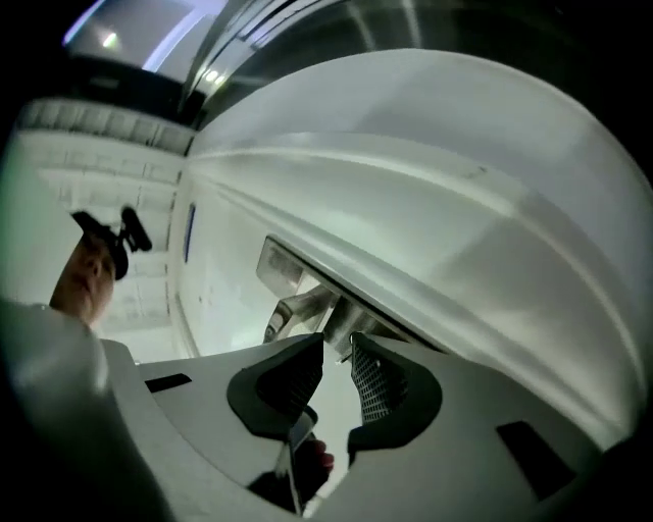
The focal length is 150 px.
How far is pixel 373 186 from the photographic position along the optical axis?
9.9 centimetres

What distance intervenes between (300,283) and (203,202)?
1.776ft

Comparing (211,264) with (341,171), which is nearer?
(341,171)

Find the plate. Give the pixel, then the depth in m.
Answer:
(283,266), 0.208 m

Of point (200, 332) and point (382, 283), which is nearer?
point (382, 283)

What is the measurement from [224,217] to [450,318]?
43.7 centimetres

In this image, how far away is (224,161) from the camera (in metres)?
0.244

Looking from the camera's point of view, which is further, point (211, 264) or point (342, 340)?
point (211, 264)

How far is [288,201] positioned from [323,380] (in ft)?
0.777

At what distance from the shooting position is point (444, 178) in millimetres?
71

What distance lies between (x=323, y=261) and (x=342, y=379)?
15.7 cm

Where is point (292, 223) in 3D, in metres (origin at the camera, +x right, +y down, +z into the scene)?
(-0.040, -0.038, 0.160)

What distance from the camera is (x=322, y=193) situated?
0.418ft

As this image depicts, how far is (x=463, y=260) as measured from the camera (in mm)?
77

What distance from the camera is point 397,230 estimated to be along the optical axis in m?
0.099

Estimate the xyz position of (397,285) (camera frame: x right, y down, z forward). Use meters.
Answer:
(0.050, 0.020, 0.107)

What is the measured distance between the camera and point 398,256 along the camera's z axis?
0.338ft

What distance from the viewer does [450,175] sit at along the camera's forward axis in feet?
0.224
